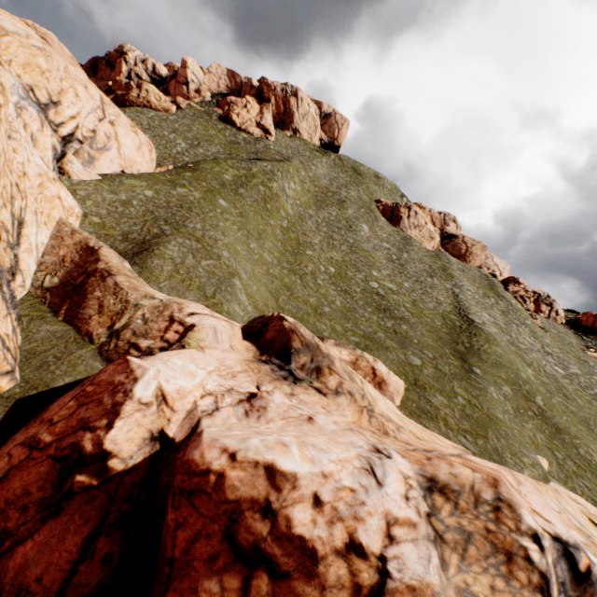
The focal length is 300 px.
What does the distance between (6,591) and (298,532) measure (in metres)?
7.04

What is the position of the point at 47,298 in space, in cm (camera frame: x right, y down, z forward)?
(-1336, 2, 1586)

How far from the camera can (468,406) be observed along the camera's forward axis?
891 inches

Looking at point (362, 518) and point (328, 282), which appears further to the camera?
point (328, 282)

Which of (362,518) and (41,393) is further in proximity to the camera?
(41,393)

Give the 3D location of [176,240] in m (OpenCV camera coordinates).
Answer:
(-9.09, -4.35, 22.28)

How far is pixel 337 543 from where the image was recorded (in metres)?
7.09

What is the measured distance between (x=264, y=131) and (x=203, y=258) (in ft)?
187

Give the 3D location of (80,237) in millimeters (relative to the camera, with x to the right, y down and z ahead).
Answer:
(-13522, -3793, 18531)

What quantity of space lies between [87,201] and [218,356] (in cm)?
1700

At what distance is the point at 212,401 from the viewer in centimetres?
1182

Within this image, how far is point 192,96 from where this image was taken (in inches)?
2694

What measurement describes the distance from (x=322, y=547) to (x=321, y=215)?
44.9m

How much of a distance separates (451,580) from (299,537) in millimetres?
3954

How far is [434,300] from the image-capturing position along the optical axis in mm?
39156

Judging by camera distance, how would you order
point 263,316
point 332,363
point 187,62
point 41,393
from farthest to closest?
1. point 187,62
2. point 263,316
3. point 332,363
4. point 41,393

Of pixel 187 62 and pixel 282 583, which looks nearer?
pixel 282 583

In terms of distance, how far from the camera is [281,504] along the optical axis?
6969 millimetres

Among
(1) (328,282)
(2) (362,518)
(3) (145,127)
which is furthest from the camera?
(3) (145,127)

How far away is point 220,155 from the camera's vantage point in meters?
53.2

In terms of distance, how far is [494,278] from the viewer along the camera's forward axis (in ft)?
202

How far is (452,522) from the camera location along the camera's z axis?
27.3ft

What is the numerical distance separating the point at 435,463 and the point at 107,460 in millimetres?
10403
